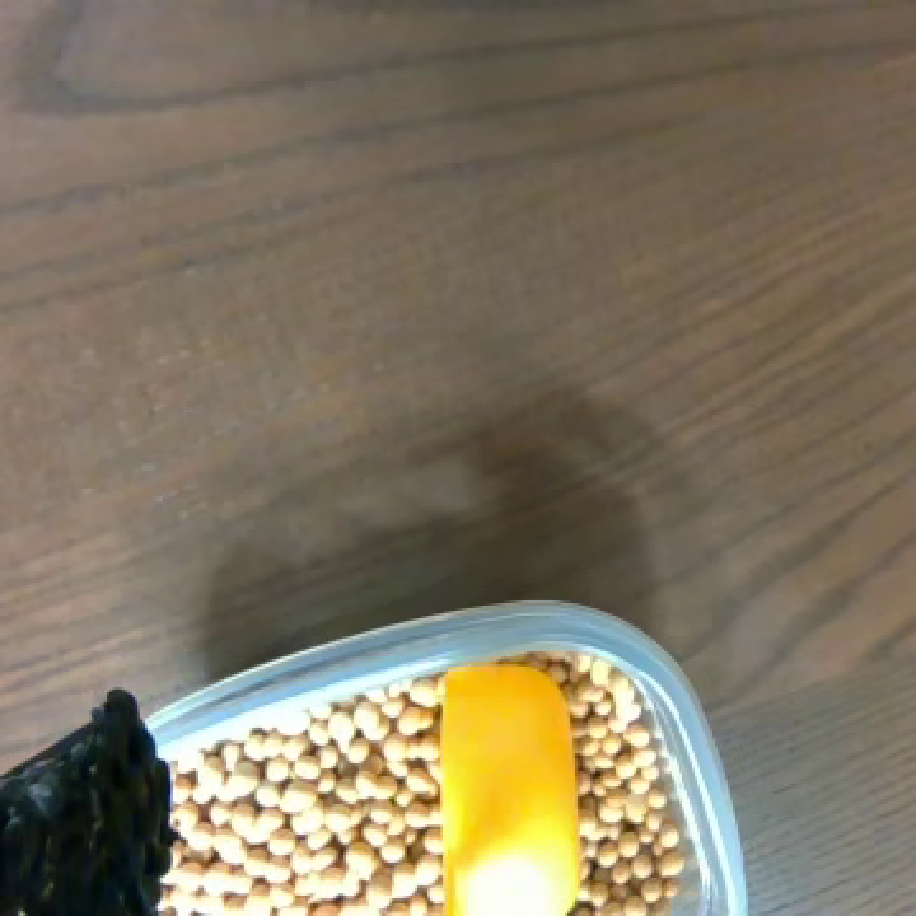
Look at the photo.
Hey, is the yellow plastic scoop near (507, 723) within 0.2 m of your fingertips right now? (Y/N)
Y
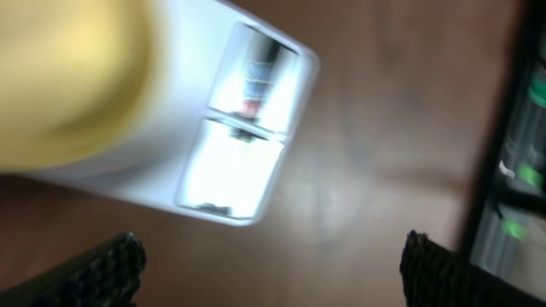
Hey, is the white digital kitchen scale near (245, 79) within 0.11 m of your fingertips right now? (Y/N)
N
